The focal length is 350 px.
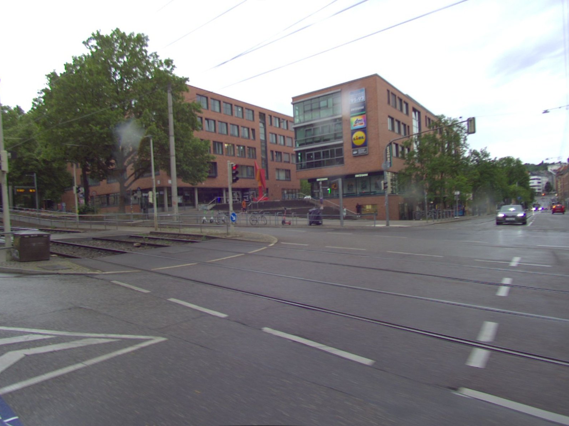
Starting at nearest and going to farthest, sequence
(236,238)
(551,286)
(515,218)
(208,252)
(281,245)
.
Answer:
1. (551,286)
2. (208,252)
3. (281,245)
4. (236,238)
5. (515,218)

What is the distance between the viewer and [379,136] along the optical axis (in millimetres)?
43391

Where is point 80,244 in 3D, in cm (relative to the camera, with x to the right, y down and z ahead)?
(-884, 132, 1486)

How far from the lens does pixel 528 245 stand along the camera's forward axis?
12146 millimetres

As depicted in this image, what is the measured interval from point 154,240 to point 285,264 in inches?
399

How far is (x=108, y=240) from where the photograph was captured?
16.9 m

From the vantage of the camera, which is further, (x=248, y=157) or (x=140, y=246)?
(x=248, y=157)

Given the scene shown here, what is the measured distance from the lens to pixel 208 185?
174 feet

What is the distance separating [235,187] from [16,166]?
101ft

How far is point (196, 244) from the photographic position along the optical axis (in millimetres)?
13261

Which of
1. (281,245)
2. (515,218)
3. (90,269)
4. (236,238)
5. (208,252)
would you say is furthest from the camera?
(515,218)

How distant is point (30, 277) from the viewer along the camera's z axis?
7.75 meters

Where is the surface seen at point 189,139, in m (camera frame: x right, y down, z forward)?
(-9.64, -7.24, 35.27)

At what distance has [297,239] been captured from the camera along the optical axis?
14273 millimetres

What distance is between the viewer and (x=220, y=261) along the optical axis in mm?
9375

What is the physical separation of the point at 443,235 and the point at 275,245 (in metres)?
8.55

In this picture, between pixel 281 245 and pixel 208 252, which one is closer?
pixel 208 252

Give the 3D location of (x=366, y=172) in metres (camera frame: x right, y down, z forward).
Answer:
(10.36, -5.04, 45.94)

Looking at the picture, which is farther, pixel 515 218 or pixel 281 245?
pixel 515 218

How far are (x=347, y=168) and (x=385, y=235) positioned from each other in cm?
3014

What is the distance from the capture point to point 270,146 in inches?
2608

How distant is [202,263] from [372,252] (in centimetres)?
472

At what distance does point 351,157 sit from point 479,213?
2413cm
